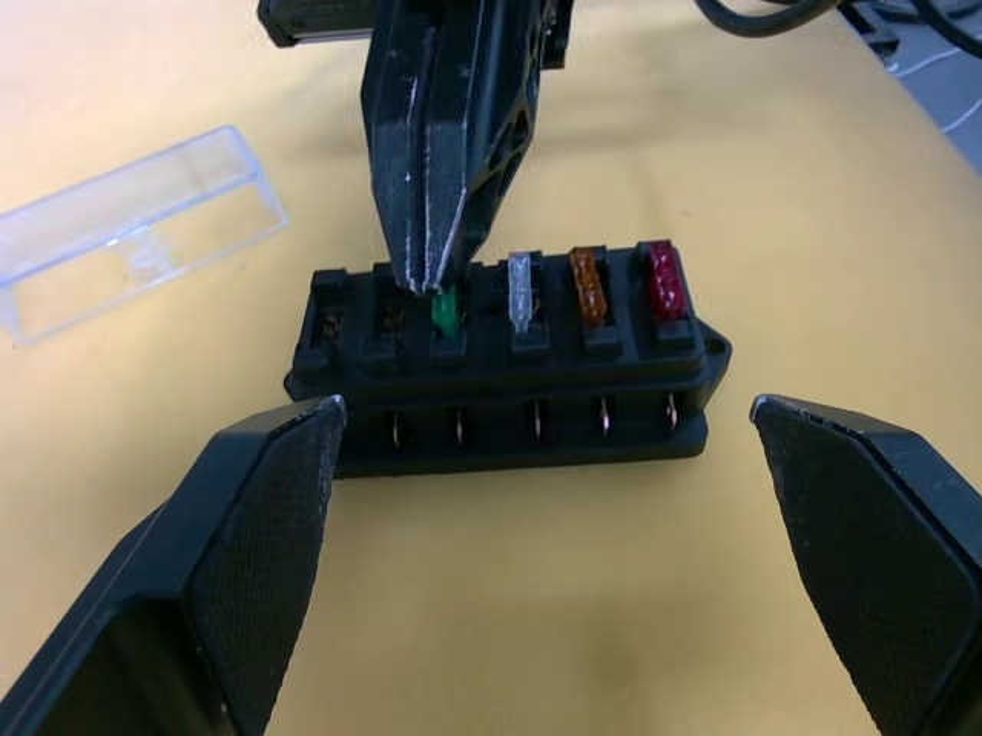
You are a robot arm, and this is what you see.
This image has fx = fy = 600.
**Question:** Is a finger opening of 3.1 centimeters wide enough for the fuse box near (574, 359)? Answer yes or no.
**Answer:** No

**Question:** From the fuse box near (574, 359) to the blue fuse near (519, 261): what is the 3D move in camera-relative left/right, up/down and forward/back? (Unit: centimetres) Roughly is fine.
**Answer:** left 1, then up 2, then forward 0

